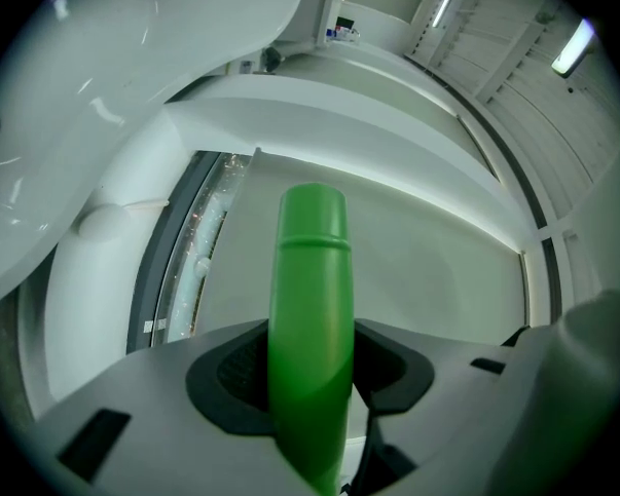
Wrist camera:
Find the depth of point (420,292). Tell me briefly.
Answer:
It's 31.0 cm away.
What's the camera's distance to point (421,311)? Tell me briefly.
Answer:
Depth: 29.6 cm.
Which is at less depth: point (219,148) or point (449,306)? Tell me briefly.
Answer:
It looks like point (449,306) is nearer.
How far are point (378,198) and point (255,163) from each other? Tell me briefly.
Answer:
Looks like 33.6 cm.
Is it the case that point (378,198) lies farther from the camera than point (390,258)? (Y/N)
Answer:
Y.
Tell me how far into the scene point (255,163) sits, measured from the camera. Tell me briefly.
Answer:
About 36.2 cm.
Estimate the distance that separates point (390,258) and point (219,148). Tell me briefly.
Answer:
They're about 54.6 cm apart.
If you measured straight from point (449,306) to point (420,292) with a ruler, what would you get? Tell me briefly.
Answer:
~11.7 cm
